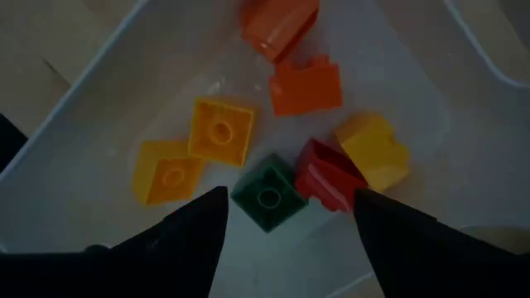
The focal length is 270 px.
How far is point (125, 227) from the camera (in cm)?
20.0
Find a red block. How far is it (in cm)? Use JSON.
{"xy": [330, 178], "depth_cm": 13.5}
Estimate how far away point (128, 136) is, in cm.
17.8
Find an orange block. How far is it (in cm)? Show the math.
Position in the image: (306, 91)
Edges: (270, 91), (339, 79)
Size in the image = √((339 − 270)² + (91 − 79)²) = 70 px
Real size ≈ 3.3 cm
Depth = focal length × real size ÷ size in the image = 270 × 3.3 ÷ 70 = 12.7 cm
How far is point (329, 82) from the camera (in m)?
0.124
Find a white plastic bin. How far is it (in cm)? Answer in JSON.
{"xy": [175, 57], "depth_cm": 15.8}
